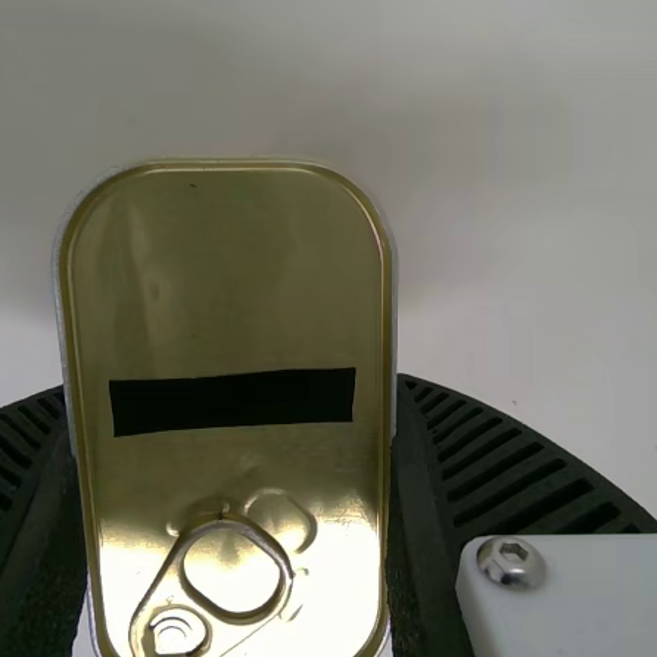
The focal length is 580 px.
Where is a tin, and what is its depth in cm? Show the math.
Location: (224, 286)
Opposite edges: (71, 432), (391, 432)
Apparent span = 391 − 71 = 320 px
Real span ≈ 5.4 cm
Depth = focal length × real span / apparent span = 580 × 5.4 / 320 = 9.8 cm
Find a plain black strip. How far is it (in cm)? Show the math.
Location: (313, 394)
Opposite edges: (112, 408), (353, 394)
Apparent span = √((353 − 112)² + (408 − 394)²) = 241 px
Real span ≈ 4.0 cm
Depth = focal length × real span / apparent span = 580 × 4.0 / 241 = 9.6 cm
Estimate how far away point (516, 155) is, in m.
0.17
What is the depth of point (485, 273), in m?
0.18
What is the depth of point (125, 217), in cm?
9.2
